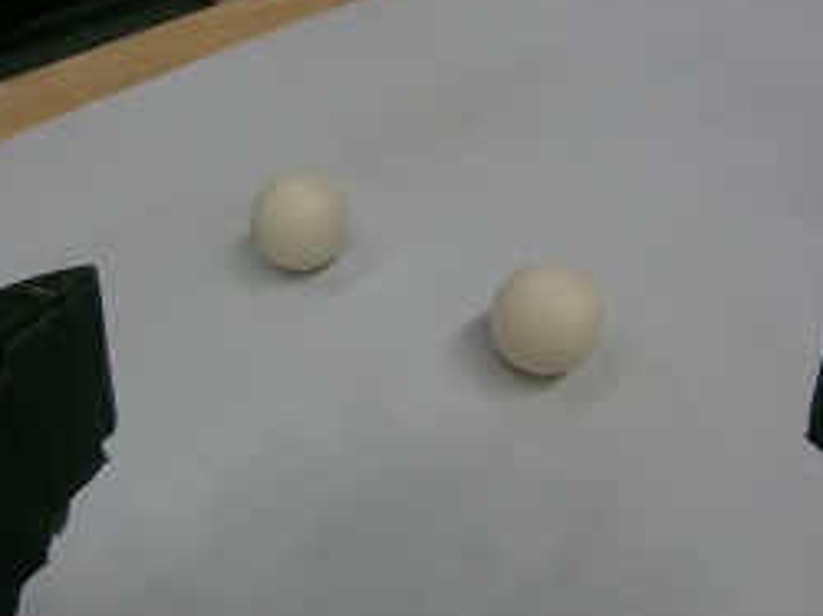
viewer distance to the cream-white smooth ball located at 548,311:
24 centimetres
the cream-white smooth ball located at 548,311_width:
4 centimetres
